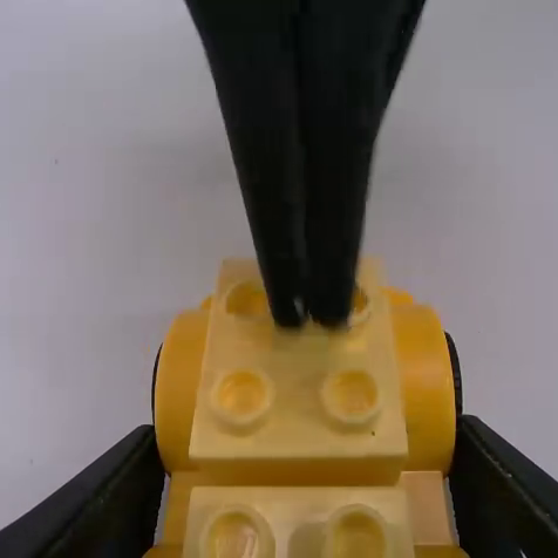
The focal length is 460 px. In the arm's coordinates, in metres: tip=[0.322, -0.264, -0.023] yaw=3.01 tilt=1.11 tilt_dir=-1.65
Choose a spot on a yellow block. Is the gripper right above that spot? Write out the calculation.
Yellow block: at (299, 406)
Going straight down, the gripper lands at: (303, 447)
Gap right in the image: about 0.004 m
Gap up in the image: about -0.005 m (measured parallel to the ground, though from here the point appears above the landing spot)
Image right, in the arm's axes = (cos(yaw), sin(yaw)) = (cos(3.01), sin(3.01)) = (-0.991, 0.131)
Image up, in the arm's axes = (-sin(yaw), cos(yaw)) = (-0.131, -0.991)
Move = gap right * image right + gap up * image up = 0.004 * (-0.991, 0.131) + (-0.005) * (-0.131, -0.991) = (-0.003, 0.005) m
Goal = tip + move = (0.322, -0.264) + (-0.003, 0.005) = (0.319, -0.259) m
Length of the move = sqrt((-0.003)^2 + 0.005^2) = 0.006 m
Lined up (within 0.02 m)? 0.006 < 0.02, so yes
